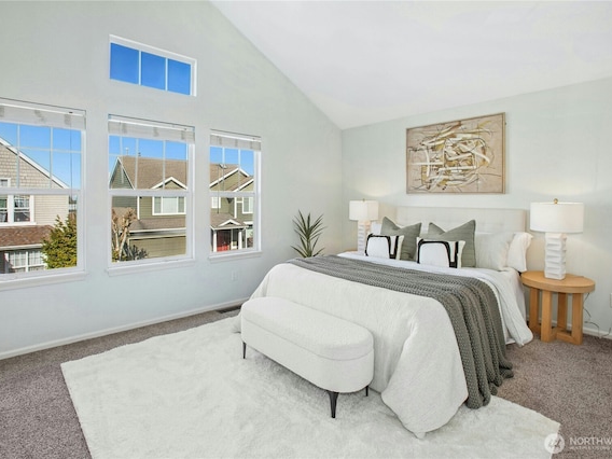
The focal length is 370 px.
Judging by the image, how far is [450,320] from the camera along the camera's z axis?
91.8 inches

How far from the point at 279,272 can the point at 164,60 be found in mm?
2576

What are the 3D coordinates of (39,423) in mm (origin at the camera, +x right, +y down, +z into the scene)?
(-1546, 1127, 2119)

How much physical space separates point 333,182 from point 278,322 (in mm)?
3521

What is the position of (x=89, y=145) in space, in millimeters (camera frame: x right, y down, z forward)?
(-1987, -767, 3369)

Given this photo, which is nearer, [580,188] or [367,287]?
[367,287]

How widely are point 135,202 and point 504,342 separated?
3628mm

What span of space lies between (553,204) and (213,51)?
149 inches

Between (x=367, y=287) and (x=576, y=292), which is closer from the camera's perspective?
(x=367, y=287)

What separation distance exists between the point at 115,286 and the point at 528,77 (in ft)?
14.8

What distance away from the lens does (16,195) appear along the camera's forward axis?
3.08m

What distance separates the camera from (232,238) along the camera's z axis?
4618mm

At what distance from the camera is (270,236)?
4901 millimetres

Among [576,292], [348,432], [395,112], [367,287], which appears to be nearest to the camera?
[348,432]

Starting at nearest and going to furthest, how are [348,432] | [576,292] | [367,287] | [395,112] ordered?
1. [348,432]
2. [367,287]
3. [576,292]
4. [395,112]

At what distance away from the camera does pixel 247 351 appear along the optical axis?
305cm

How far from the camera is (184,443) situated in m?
1.94

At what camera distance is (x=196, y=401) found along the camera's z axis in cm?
234

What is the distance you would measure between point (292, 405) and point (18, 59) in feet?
11.1

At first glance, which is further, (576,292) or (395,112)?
(395,112)

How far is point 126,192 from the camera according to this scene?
3692 millimetres

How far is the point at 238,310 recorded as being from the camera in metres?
4.28

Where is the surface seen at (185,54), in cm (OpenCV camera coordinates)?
(-130, -189, 399)
